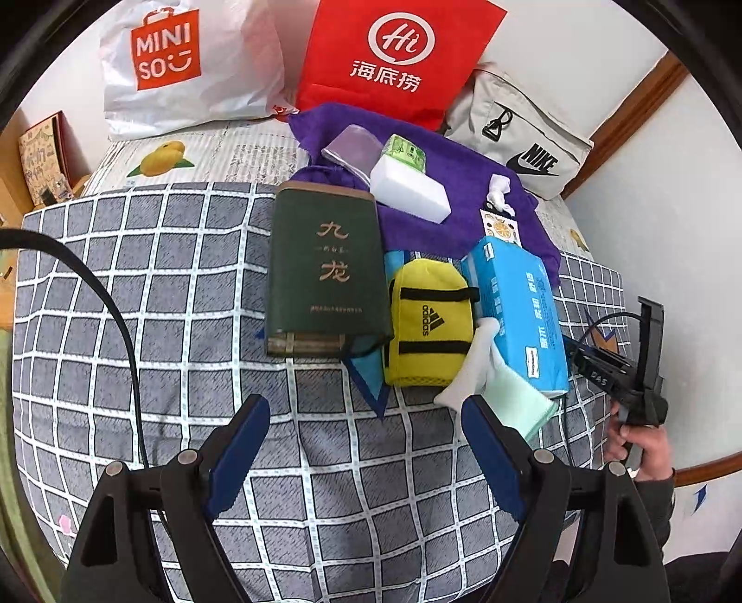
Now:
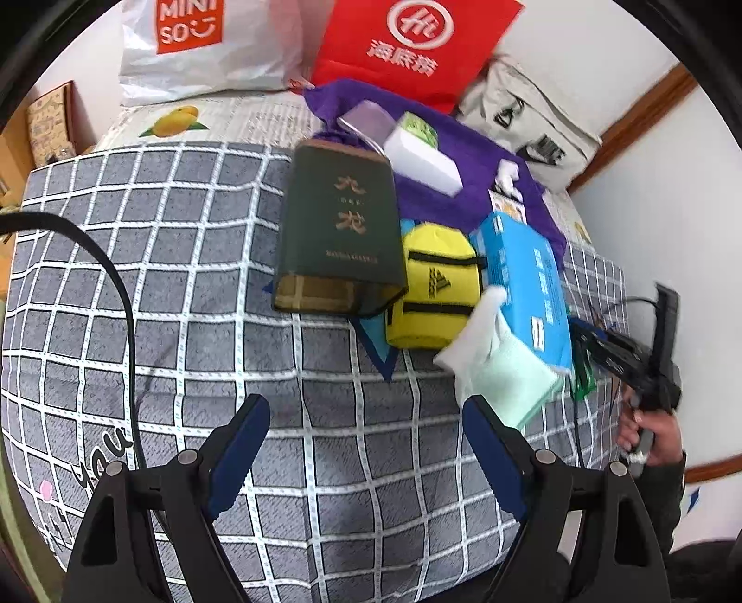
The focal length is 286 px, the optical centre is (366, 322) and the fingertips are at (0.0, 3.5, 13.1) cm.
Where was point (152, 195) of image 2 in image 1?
[143, 241]
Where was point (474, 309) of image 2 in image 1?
[469, 346]
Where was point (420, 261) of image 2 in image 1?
[412, 300]
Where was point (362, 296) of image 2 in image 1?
[353, 337]
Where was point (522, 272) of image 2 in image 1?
[514, 301]
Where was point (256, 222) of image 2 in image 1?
[245, 267]
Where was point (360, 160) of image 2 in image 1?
[343, 200]
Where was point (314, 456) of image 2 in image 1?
[313, 492]
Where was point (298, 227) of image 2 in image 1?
[284, 280]
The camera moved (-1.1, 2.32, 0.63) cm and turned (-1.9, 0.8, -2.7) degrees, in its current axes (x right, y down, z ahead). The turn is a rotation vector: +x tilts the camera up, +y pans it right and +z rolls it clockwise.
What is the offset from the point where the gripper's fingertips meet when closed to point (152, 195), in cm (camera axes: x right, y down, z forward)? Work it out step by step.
Same point in image 1: (143, 241)
Lens distortion: too large to triangulate
Depth ≈ 17.6 cm
Right of the camera ≈ -18.4 cm
Down from the camera ≈ -11.0 cm
From the fingertips = (right, down, depth) - fingertips = (-18.4, -11.0, 17.6) - (0.0, 3.5, 13.1) = (-18.4, -14.5, 4.5) cm
Is that point where the fingertips would close? no
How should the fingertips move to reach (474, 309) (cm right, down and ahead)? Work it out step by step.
Same point in image 1: (469, 346)
Lens distortion: small
With the camera's turn undone = (469, 346) rotated by (1.9, -0.8, 2.7) degrees = (463, 341)
Shift in y = 341 - 309 = 32 px
Pixels from centre = 341 - 322 = 19 px
Depth = (focal length · move down - pixels from centre · move ahead) / shift = (286 · 2.32 - 19 · 0.63) / 32 = (663.52 - 11.97) / 32 = 651.55 / 32 = 20.4 cm
Right of the camera ≈ 8.1 cm
Down from the camera ≈ -1.0 cm
From the fingertips = (right, down, depth) - fingertips = (8.1, -1.0, 20.4) - (0.0, 3.5, 13.1) = (8.1, -4.5, 7.3) cm
Is that point where the fingertips would close? no
